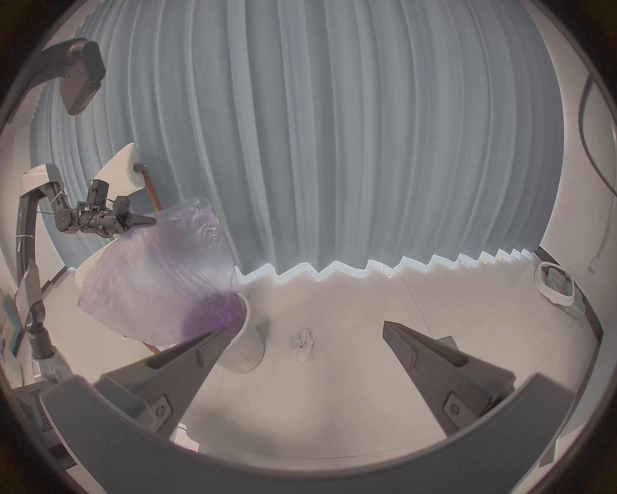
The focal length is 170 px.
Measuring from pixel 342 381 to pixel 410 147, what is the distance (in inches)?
34.31

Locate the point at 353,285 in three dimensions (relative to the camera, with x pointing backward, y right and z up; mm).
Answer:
(-780, 222, -182)

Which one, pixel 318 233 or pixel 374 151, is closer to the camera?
pixel 374 151

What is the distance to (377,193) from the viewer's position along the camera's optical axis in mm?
658

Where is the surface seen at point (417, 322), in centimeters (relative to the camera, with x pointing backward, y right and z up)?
(-57.2, 45.0, -30.8)

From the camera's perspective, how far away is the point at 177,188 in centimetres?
60.4

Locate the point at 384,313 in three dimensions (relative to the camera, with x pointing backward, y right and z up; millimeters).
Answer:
(-631, 320, -276)

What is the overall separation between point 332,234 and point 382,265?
13.78 inches

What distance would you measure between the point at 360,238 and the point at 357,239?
0.016 metres

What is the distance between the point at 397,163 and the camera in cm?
57.4

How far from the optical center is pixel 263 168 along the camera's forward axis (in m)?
0.632

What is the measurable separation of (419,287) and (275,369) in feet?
2.433

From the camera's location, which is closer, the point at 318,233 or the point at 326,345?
the point at 326,345

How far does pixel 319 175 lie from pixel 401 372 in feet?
2.550

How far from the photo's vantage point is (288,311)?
0.696 metres

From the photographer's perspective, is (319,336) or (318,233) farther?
(318,233)

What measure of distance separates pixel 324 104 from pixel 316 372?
900mm

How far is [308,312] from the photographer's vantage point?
0.679 meters

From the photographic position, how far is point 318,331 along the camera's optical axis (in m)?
0.594

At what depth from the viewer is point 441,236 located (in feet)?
2.538

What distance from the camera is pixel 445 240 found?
775 mm
